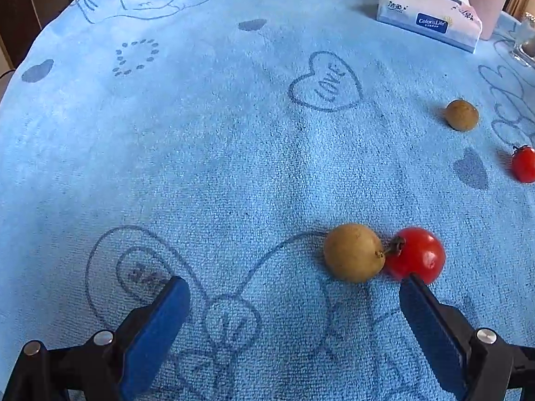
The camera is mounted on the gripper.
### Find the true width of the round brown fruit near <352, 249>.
The round brown fruit near <352, 249>: about 26 mm.

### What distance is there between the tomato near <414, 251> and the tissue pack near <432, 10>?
My estimate is 291 mm.

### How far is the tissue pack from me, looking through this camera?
It's about 247 mm away.

